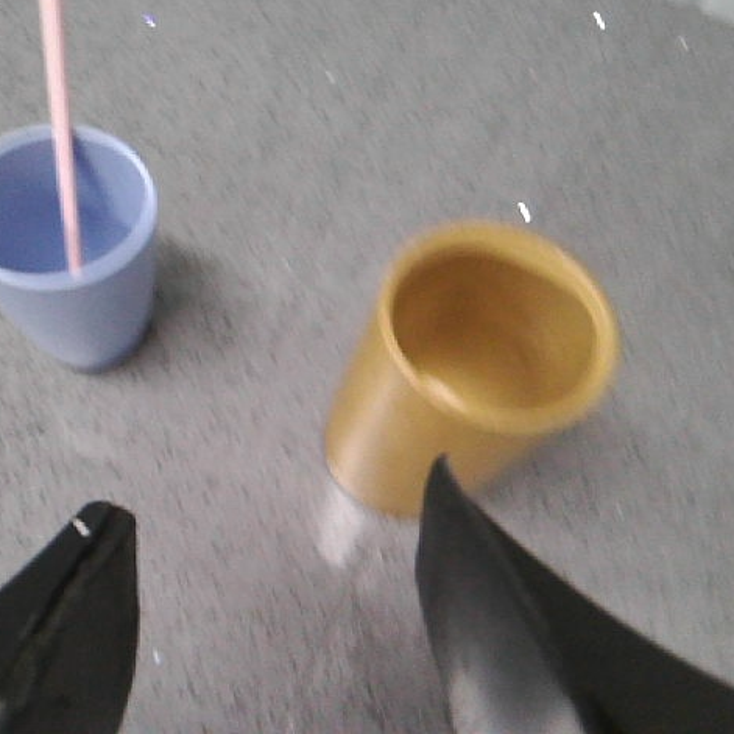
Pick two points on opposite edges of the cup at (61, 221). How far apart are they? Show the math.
Actual span ~ 11.1 cm
Edges: (4, 134), (139, 340)
Apparent span = sqrt((139 - 4)**2 + (340 - 134)**2) = 246 px
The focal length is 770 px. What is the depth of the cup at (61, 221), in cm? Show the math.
Depth = focal length * actual span / apparent span = 770 * 11.1 / 246 = 34.7 cm
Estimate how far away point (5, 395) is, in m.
0.378
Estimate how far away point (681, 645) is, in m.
0.344
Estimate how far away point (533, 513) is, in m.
0.368
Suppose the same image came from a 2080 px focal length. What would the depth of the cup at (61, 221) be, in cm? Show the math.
Depth = focal length * actual span / apparent span = 2080 * 11.1 / 246 = 93.9 cm
